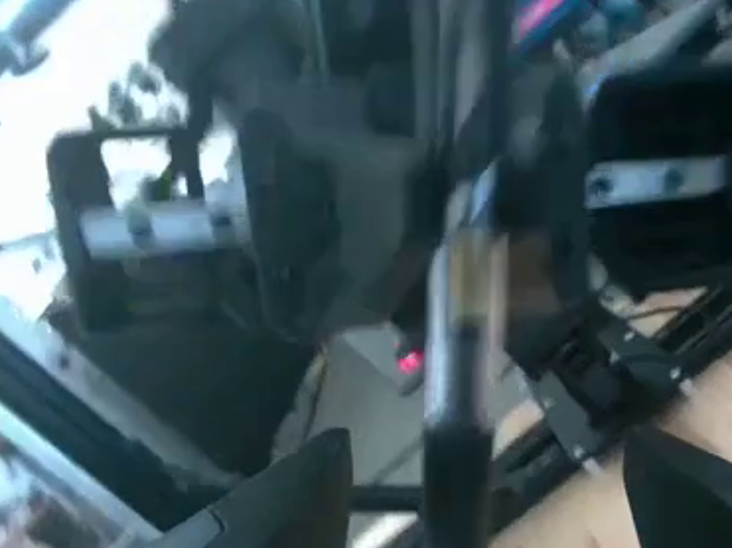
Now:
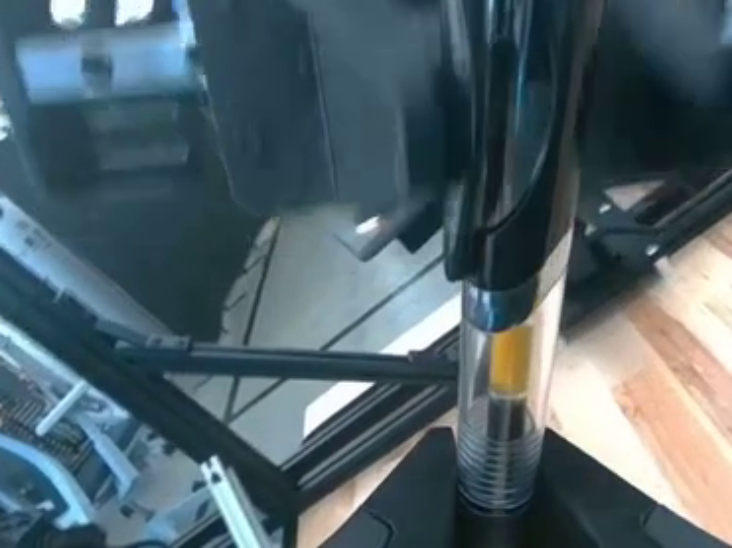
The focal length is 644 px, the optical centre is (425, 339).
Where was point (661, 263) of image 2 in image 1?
[686, 386]
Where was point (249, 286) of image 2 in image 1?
[298, 424]
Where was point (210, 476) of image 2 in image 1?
out of view
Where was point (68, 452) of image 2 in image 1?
out of view
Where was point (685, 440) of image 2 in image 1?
out of view
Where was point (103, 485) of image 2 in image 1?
out of view
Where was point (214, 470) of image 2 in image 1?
out of view
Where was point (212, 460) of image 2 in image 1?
out of view
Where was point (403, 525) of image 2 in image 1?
on the gripper
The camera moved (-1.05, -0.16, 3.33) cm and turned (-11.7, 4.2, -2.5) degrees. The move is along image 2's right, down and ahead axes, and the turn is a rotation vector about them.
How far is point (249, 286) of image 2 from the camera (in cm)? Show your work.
Match in image 1: (298, 424)
Lens distortion: small
Corrected for the turn = (298, 424) rotated by (11.7, -4.2, 2.5) degrees = (248, 285)
Disparity in x = 248 - 249 = -1 px, too small to triangulate
Estimated depth ≈ 452.7 cm
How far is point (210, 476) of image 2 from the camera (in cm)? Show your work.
Match in image 1: out of view, so can't triangulate
Estimated depth ≈ 58.1 cm
